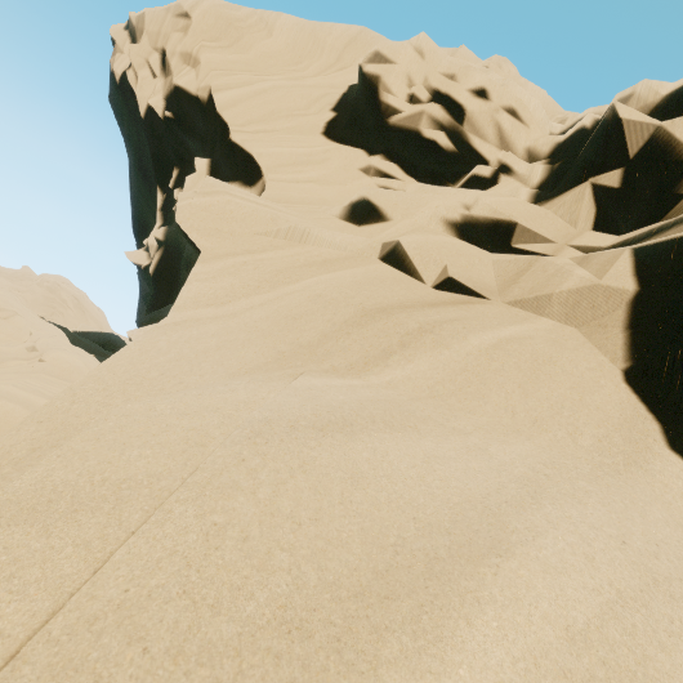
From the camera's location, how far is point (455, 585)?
40.8 inches

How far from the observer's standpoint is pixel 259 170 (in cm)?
944

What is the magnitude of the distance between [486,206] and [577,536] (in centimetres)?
475

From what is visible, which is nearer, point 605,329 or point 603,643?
point 603,643

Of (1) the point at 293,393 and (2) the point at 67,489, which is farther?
(1) the point at 293,393

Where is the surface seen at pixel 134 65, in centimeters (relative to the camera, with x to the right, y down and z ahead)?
(-862, -1155, 1737)

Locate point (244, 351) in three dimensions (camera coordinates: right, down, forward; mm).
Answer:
(-636, 63, 2720)

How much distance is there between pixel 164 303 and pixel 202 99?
730 cm

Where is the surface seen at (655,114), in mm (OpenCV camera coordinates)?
(4101, -2969, 5293)

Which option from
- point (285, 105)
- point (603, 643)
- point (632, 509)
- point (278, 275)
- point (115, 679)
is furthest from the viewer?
point (285, 105)

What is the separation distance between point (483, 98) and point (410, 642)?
10.1 metres

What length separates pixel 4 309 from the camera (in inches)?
701

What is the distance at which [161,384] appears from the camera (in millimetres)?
2328

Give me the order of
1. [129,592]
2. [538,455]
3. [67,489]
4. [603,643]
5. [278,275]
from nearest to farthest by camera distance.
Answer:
[129,592], [603,643], [67,489], [538,455], [278,275]

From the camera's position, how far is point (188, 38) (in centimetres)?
1632

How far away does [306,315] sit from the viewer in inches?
126

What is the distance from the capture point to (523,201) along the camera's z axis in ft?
18.5

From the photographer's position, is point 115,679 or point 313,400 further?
point 313,400

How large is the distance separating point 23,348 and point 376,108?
44.3 feet

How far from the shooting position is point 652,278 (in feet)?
9.50

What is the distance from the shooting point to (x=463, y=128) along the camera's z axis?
28.5ft

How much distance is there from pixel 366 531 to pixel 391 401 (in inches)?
35.8

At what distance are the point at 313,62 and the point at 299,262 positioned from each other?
15.9m
